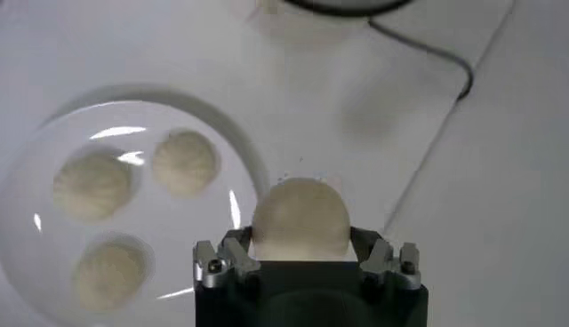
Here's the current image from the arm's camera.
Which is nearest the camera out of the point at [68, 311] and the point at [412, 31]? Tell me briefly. The point at [68, 311], I think.
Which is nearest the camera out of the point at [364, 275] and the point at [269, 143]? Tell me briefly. The point at [364, 275], I think.
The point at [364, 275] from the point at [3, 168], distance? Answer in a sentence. The distance is about 45.2 cm.
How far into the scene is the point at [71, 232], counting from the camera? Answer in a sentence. I'd say 40.1 cm.
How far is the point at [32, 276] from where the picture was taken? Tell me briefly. 39.7 cm or so.
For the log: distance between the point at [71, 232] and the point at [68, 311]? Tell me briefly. Straight line: 11.9 cm.
